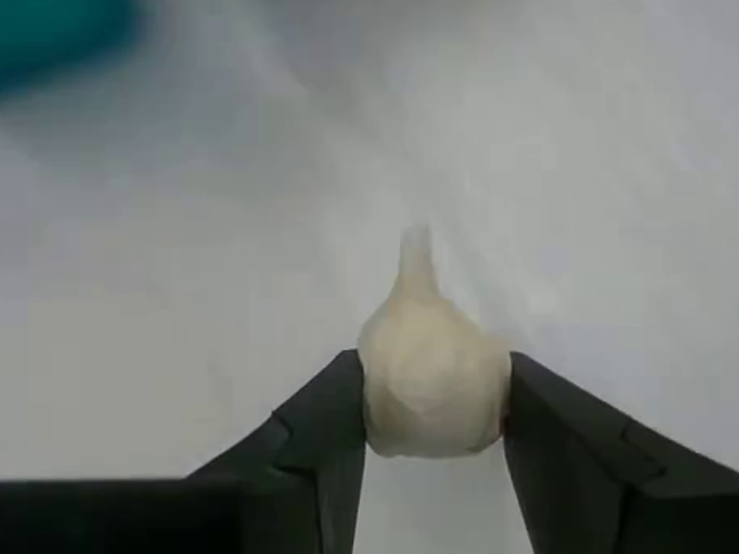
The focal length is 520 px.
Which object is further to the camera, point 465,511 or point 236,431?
point 236,431

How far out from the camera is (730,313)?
0.207 meters

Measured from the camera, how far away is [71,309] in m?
0.252

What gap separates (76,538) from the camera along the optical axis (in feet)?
0.117

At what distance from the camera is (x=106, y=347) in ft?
0.803

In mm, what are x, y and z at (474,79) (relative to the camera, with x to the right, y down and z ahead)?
(51, -95, 249)

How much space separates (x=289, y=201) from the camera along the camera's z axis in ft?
0.815

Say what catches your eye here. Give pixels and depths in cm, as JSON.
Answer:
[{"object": "garlic bulb", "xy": [431, 373], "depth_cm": 8.7}]

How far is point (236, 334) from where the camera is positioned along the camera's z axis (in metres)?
0.237

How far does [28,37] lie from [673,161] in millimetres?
309

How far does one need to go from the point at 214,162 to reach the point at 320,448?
0.221 metres

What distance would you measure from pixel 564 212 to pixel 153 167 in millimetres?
199

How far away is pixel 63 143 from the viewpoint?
27.5cm

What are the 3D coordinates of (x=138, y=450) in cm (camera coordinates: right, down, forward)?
(-10.2, 7.7, 23.1)

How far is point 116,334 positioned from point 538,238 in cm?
19.8

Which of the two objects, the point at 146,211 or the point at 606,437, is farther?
the point at 146,211

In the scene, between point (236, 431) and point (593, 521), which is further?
point (236, 431)

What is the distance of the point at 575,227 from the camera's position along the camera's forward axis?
225 mm
